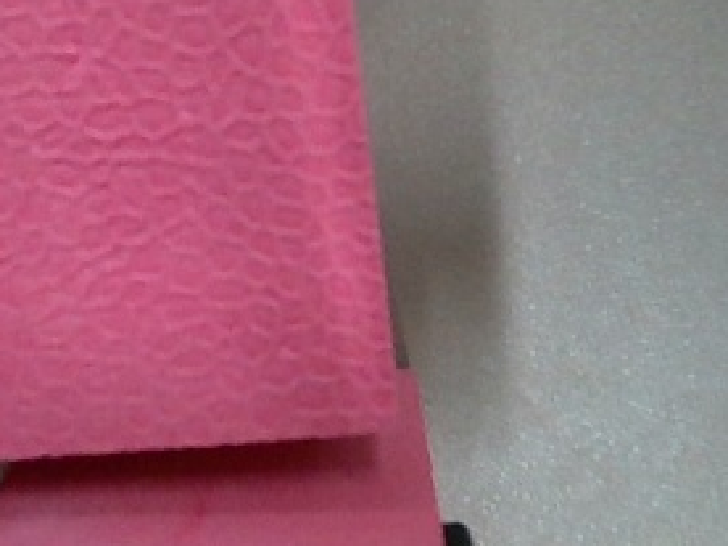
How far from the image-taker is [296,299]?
0.372 ft

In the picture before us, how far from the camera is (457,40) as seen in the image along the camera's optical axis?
6.57 inches

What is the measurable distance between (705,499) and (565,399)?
0.031 meters

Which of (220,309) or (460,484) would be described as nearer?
(220,309)

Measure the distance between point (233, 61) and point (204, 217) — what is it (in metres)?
0.017

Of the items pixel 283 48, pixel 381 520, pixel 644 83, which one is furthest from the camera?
pixel 644 83

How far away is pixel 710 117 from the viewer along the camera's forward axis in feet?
0.560

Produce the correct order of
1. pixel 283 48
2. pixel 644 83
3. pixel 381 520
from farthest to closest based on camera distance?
pixel 644 83 → pixel 381 520 → pixel 283 48

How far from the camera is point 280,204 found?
0.363 ft

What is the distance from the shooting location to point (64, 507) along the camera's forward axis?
12.9cm

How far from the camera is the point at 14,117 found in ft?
0.354

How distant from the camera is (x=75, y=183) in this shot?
0.360 ft

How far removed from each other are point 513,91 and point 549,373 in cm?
4.9

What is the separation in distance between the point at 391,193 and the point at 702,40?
57 mm

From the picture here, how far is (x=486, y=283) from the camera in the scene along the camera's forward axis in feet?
0.581

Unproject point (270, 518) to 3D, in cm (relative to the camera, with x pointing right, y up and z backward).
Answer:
(-1.2, -3.0, -12.9)

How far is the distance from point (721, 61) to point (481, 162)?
0.042m

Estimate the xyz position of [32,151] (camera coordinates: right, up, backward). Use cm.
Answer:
(-3.6, 1.3, -10.9)

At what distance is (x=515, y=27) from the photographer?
167 millimetres

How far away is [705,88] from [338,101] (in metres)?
0.086

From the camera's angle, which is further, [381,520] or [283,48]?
[381,520]

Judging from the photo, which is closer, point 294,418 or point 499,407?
point 294,418

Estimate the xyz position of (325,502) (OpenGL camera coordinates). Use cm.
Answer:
(-0.5, -2.9, -13.1)
